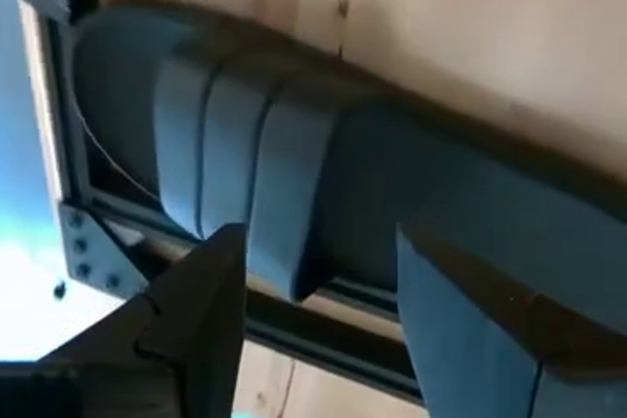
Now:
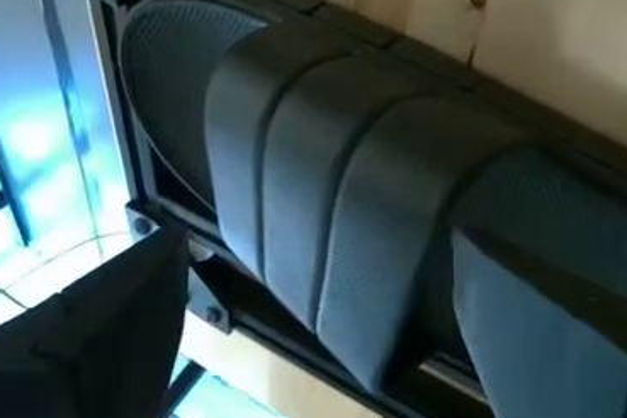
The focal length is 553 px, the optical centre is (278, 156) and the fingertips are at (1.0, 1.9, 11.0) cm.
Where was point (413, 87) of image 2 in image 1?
[304, 65]
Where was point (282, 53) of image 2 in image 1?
[212, 47]
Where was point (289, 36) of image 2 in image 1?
[216, 35]
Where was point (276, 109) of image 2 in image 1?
[211, 88]
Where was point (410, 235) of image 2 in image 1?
[310, 166]
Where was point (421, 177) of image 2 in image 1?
[315, 122]
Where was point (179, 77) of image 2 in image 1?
[124, 79]
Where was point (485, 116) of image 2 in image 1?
[351, 81]
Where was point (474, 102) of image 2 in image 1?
[344, 74]
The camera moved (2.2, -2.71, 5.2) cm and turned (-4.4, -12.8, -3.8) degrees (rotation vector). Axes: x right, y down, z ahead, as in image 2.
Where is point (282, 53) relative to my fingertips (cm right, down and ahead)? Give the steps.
Same point in image 1: (212, 47)
Lens distortion: small
Without the rotation = (212, 47) rotated by (4.4, 12.8, 3.8) degrees = (345, 2)
Shift in x = 345 - 282 = 63 px
Pixels from centre = 345 - 278 = 67 px
Depth = (focal length × move right - pixels from centre × move ahead) / shift = (553 × 2.2 - 67 × 5.2) / 63 = (1216.6 - 348.4) / 63 = 868.2 / 63 = 13.8 cm
Right of the camera = (x - centre x) × depth / focal length = (282 - 278) × 13.8 / 553 = 0.1 cm
Down from the camera = (y - centre y) × depth / focal length = (53 - 156) × 13.8 / 553 = -2.6 cm
Offset = (right, down, depth) - fingertips = (0.1, -2.6, 13.8) - (1.0, 1.9, 11.0) = (-0.9, -4.5, 2.8) cm
Between the fingers? no
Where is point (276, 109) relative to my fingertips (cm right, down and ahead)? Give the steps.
Same point in image 1: (211, 88)
Lens distortion: small
Without the rotation = (211, 88) rotated by (4.4, 12.8, 3.8) degrees = (341, 44)
Shift in x = 341 - 276 = 65 px
Pixels from centre = 341 - 278 = 63 px
Depth = (focal length × move right - pixels from centre × move ahead) / shift = (553 × 2.2 - 63 × 5.2) / 65 = (1216.6 - 327.6) / 65 = 889 / 65 = 13.7 cm
Right of the camera = (x - centre x) × depth / focal length = (276 - 278) × 13.7 / 553 = 0.0 cm
Down from the camera = (y - centre y) × depth / focal length = (109 - 156) × 13.7 / 553 = -1.2 cm
Offset = (right, down, depth) - fingertips = (0.0, -1.2, 13.7) - (1.0, 1.9, 11.0) = (-1.0, -3.1, 2.7) cm
Between the fingers? no
